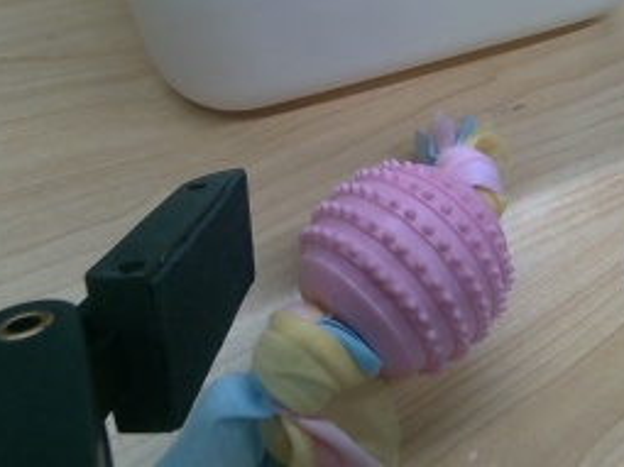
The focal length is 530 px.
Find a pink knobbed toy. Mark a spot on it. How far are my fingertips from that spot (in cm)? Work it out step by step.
Where the fingertips would meet: pixel (434, 209), depth: about 11.4 cm
Pink knobbed toy: pixel (404, 260), depth: about 12.0 cm
Ahead = object depth - fingertip depth = 12.0 - 11.4 = 0.6 cm
Right of the fingertips: about -0.6 cm
Down from the fingertips: about 1.2 cm
Total distance = sqrt(ahead^2 + right^2 + down^2) = sqrt(0.6^2 + (-0.6)^2 + 1.2^2) = 1.5 cm
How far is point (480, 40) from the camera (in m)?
0.237
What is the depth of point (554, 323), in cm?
17.4
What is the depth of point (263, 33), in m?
0.178
